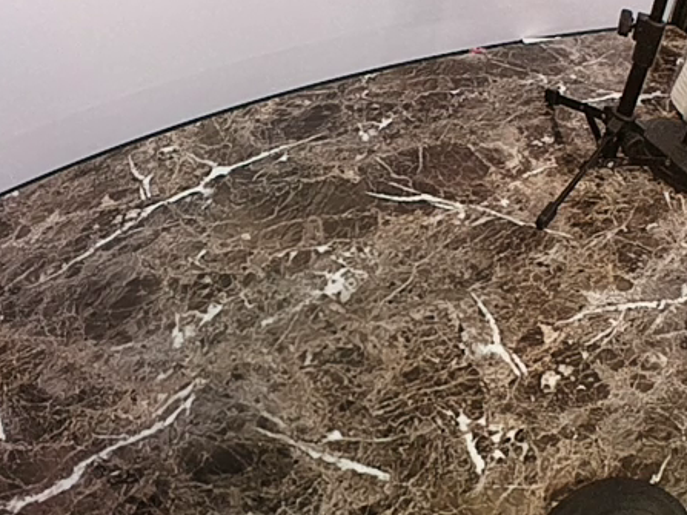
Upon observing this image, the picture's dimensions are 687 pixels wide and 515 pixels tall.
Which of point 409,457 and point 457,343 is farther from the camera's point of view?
point 457,343

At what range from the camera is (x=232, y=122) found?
1.641 feet

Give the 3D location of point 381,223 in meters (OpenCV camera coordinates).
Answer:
(0.030, -0.026, 0.409)

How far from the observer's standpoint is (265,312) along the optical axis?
35.8cm

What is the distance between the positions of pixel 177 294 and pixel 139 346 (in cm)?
4.9

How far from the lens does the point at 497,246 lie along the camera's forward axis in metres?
0.39

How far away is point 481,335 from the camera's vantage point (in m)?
0.34

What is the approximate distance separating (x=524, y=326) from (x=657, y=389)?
0.11 metres

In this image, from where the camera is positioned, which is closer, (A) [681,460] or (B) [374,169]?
(A) [681,460]

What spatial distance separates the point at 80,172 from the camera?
18.28 inches

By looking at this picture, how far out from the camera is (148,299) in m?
0.37

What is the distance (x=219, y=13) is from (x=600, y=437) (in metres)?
0.47

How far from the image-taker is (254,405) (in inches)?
12.40

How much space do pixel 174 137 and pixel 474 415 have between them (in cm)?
37.4

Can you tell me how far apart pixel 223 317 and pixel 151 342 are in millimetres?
54

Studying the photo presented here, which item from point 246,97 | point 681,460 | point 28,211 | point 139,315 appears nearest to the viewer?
point 681,460

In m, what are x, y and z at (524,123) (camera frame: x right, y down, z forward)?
(0.180, -0.133, 0.493)

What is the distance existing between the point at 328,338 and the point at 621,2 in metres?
0.68

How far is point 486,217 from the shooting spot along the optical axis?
412 mm

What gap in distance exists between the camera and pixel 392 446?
0.30 m

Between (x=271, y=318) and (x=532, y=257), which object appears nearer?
(x=271, y=318)

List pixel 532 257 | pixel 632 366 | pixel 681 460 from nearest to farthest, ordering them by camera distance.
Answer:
pixel 681 460
pixel 632 366
pixel 532 257

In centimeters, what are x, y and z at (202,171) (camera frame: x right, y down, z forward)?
(-12.5, -7.8, 45.5)
